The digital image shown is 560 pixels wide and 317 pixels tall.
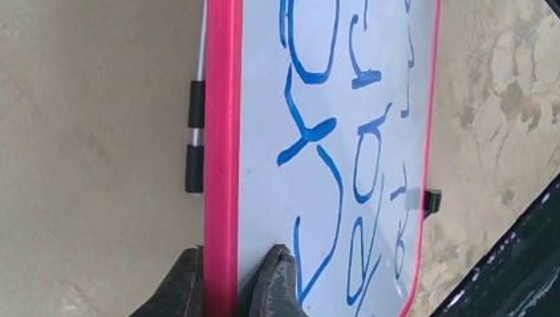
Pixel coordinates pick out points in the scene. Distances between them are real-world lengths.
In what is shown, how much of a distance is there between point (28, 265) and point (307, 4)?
0.720ft

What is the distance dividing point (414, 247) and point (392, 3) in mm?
172

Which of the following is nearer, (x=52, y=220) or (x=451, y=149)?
(x=52, y=220)

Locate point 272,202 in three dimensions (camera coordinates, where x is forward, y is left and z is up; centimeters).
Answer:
(13.7, 0.2, -1.1)

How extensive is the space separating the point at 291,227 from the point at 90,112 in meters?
0.18

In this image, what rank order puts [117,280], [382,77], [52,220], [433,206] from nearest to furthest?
1. [382,77]
2. [52,220]
3. [117,280]
4. [433,206]

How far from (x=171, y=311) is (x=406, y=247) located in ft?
0.81

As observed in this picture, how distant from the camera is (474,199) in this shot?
431 mm

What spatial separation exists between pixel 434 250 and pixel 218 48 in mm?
345

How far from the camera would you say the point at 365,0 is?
20.0 centimetres

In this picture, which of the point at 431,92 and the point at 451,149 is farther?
the point at 451,149

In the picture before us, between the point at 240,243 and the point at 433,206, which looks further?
the point at 433,206

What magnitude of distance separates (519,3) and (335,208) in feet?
1.01

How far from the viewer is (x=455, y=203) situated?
42.3 centimetres

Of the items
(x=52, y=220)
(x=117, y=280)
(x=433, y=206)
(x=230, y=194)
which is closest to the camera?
(x=230, y=194)

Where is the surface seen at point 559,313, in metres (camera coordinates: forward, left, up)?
(0.489, -0.239, -0.133)

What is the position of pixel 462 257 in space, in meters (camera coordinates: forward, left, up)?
(0.435, -0.138, -0.076)

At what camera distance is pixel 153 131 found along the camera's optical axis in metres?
0.31

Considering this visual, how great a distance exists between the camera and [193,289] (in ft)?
0.36

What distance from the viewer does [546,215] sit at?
465 millimetres

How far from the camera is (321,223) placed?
176mm

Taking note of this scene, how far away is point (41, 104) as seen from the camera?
0.28 m

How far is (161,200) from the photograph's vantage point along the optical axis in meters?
0.32
